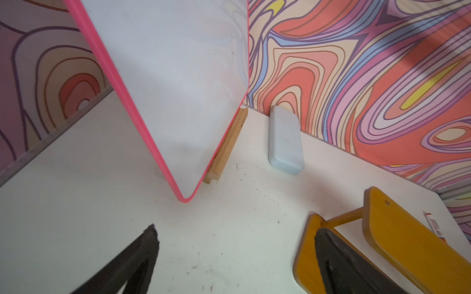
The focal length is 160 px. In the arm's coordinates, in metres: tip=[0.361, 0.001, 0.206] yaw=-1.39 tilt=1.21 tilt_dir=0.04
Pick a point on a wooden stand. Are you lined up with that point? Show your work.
Wooden stand: at (215, 172)
Spot straight below the gripper: (187, 272)
Offset right in the picture ≈ 0.012 m
Offset up in the picture ≈ 0.120 m
Picture right, in the arm's axes = (cos(yaw), sin(yaw)) = (cos(-1.39), sin(-1.39)) = (0.180, -0.984)
Picture up, in the arm's axes = (-sin(yaw), cos(yaw)) = (0.984, 0.180)
Move = offset right * picture right + offset up * picture up = 0.012 * (0.180, -0.984) + 0.120 * (0.984, 0.180) = (0.120, 0.010) m
Target = tip + move = (0.361, 0.001) + (0.120, 0.010) = (0.481, 0.011) m
Length of the move = sqrt(0.120^2 + 0.010^2) = 0.120 m
Lined up (within 0.02 m)? 0.120 >= 0.02, so no
